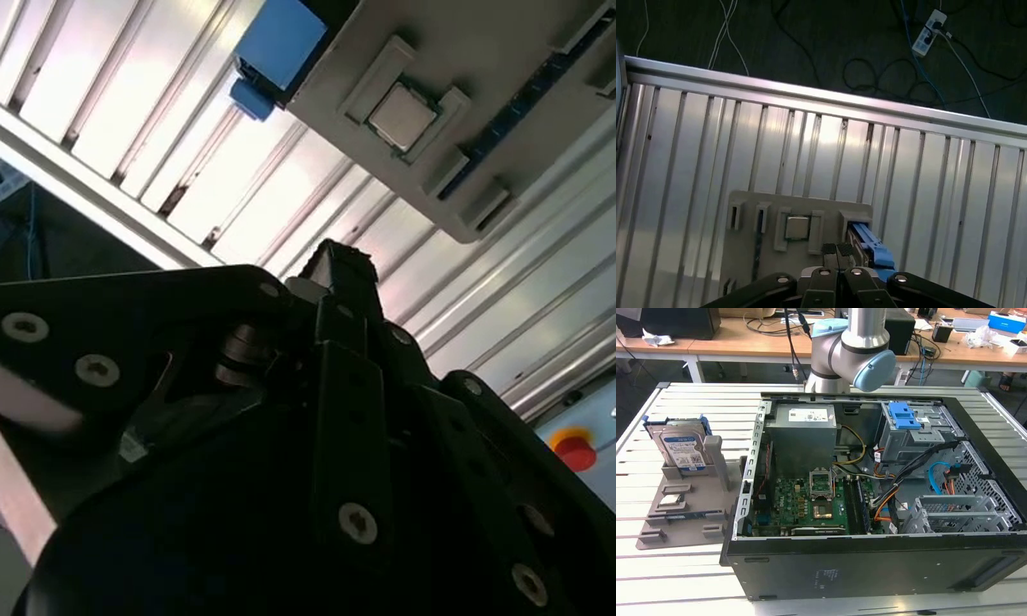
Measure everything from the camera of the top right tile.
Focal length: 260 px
Q1. What's the camera's distance to pixel x=912, y=150?
A1. Around 38.4 centimetres.

Q2. How far is pixel x=811, y=124 from where the picture was taken?
A2. Approximately 37.9 centimetres.

Q3. Distance of the slatted metal desk near x=924, y=193 from the lens?
A3. That's 38.3 centimetres.

